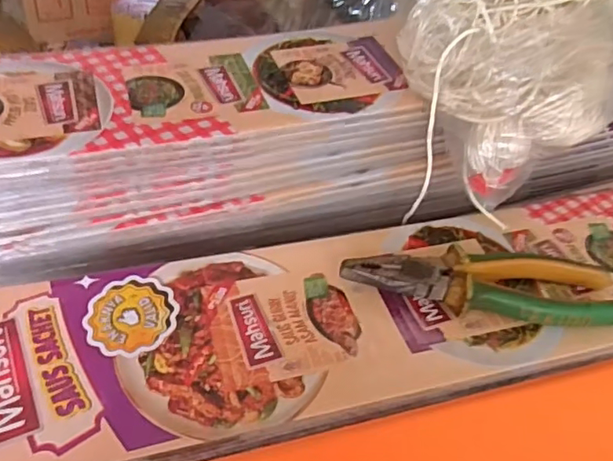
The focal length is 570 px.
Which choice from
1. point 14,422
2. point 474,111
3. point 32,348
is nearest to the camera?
point 14,422

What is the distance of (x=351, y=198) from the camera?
0.438m

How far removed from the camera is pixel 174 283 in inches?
13.91

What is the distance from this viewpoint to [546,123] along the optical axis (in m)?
0.325

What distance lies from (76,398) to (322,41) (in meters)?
0.308

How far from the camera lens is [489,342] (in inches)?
13.61

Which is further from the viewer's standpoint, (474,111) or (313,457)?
(474,111)

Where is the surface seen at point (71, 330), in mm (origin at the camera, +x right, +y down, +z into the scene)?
(-134, 57, 321)

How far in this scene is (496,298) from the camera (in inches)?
13.64

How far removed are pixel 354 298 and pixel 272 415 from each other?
96mm

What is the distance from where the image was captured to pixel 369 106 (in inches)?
15.08

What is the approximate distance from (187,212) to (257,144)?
2.75 inches

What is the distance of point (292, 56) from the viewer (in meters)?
0.422

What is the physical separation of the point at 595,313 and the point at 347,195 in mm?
184

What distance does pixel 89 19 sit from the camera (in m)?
0.730

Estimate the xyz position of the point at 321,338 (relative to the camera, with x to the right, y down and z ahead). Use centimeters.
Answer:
(0.9, 6.3, 33.5)

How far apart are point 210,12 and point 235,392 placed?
1.863 ft

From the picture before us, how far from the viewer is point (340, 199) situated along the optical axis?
0.435 meters

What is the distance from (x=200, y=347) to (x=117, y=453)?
7.0 cm

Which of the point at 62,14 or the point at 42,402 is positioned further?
the point at 62,14

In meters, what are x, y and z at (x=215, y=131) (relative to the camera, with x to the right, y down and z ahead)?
(-0.057, -0.062, 0.350)

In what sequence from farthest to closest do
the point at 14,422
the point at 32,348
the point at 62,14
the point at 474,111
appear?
the point at 62,14
the point at 474,111
the point at 32,348
the point at 14,422

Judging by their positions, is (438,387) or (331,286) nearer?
(438,387)
